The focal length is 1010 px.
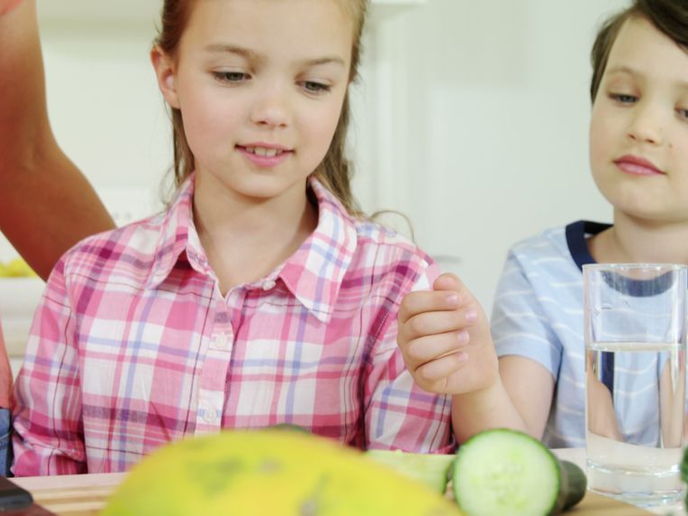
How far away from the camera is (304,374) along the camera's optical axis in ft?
3.62

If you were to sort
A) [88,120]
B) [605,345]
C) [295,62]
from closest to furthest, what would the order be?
1. [605,345]
2. [295,62]
3. [88,120]

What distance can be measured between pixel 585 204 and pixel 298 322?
76.6 inches

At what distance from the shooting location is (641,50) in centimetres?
129

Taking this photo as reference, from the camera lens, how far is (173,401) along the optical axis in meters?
1.12

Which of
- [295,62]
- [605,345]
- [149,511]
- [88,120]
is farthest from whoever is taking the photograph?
[88,120]

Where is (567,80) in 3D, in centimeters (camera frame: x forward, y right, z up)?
(287, 63, 50)

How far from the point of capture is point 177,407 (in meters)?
1.11

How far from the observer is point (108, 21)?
8.23ft

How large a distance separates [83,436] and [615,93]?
784mm

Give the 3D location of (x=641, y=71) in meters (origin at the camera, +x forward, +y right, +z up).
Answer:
(1.28, 0.37, 0.23)

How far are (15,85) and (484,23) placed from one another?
1760mm

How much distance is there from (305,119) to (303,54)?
7 cm

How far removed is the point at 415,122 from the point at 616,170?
5.02 feet

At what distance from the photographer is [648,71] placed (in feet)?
4.18

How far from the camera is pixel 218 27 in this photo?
111cm

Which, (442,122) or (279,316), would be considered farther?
(442,122)

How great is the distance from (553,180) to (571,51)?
37 centimetres

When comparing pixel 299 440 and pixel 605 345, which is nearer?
pixel 299 440

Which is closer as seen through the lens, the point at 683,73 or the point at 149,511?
the point at 149,511

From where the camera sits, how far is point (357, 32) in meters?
1.24

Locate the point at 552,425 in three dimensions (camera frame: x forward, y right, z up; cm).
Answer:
(124, 25, -20)

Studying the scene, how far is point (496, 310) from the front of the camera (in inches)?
53.2
